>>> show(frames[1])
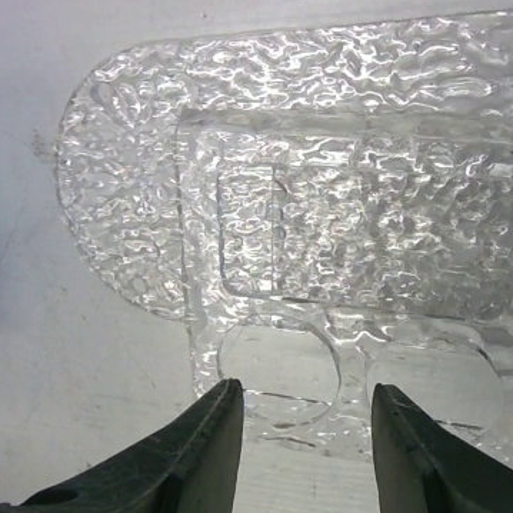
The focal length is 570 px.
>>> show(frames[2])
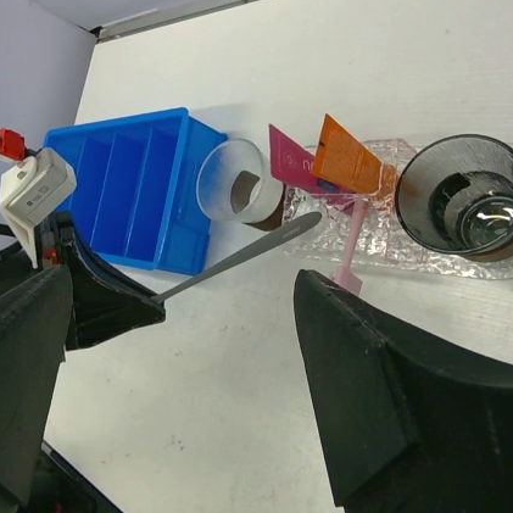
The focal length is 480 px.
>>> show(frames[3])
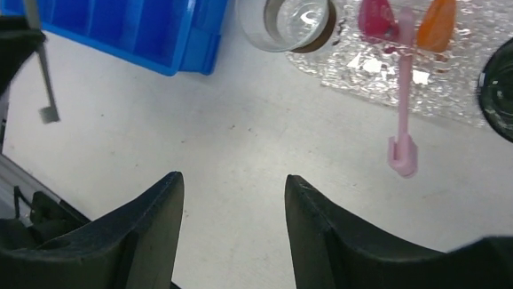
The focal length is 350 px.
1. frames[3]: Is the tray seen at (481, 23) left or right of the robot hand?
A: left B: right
B
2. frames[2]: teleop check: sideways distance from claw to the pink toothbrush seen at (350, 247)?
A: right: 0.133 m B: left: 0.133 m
A
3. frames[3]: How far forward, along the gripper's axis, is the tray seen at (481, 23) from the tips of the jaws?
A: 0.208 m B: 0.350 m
A
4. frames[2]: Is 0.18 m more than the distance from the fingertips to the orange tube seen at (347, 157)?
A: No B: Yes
A
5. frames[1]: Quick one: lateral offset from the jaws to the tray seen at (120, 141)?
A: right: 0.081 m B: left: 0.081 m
B
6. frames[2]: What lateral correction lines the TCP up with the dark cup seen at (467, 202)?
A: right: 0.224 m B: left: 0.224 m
A
